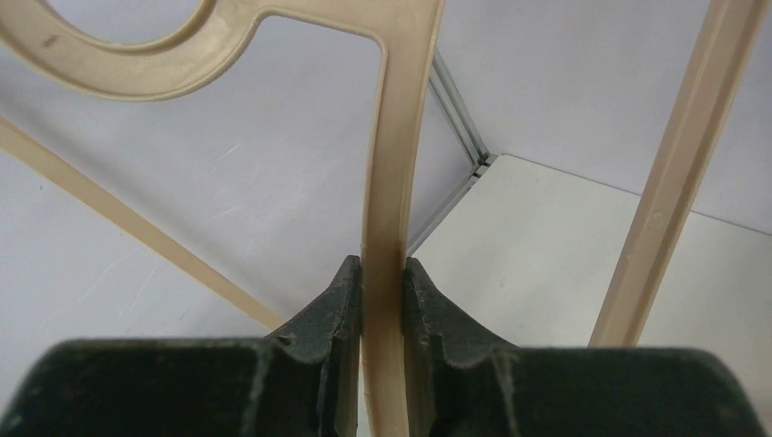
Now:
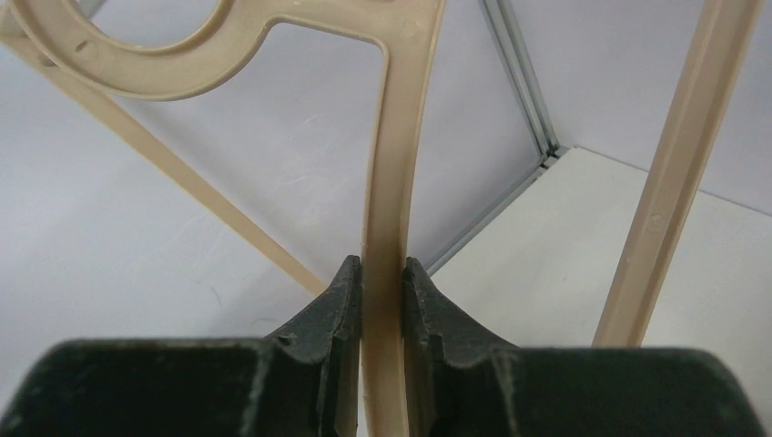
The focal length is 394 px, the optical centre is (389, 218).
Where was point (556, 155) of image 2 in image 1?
[487, 163]
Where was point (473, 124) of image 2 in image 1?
hidden
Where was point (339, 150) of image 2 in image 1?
[270, 177]
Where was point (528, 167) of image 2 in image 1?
[463, 177]
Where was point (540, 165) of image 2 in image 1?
[473, 174]
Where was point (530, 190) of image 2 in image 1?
[466, 200]
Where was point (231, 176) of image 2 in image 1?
[156, 214]
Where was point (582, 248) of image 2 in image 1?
[517, 252]
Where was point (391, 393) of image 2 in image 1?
moved
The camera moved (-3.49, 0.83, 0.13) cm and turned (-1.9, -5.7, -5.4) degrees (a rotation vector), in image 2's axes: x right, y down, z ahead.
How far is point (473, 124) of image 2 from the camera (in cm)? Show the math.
Same point in image 1: hidden, so can't triangulate
Depth by eye ≈ 68.4 cm
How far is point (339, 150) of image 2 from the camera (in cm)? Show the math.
Same point in image 1: (270, 177)
Lens distortion: small
With the camera's turn undone = (270, 177) rotated by (1.9, 5.7, 5.4) degrees = (316, 156)
Parallax in x = 316 - 339 = -23 px
Pixels from centre = 316 - 389 = -73 px
Depth = (focal length * move right - pixels from centre * move ahead) / parallax = (394 * (-3.49) - (-73) * 0.13) / (-23) = (-1375.06 - (-9.49)) / (-23) = -1365.57 / (-23) = 59.4 cm
